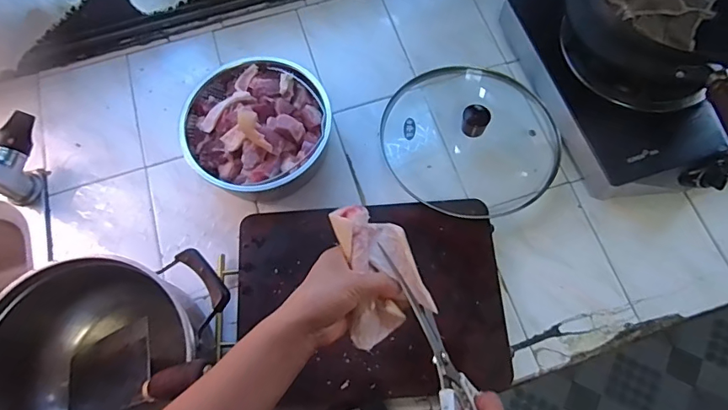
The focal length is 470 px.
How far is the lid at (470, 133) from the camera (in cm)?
69.0
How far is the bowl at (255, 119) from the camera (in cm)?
69.4
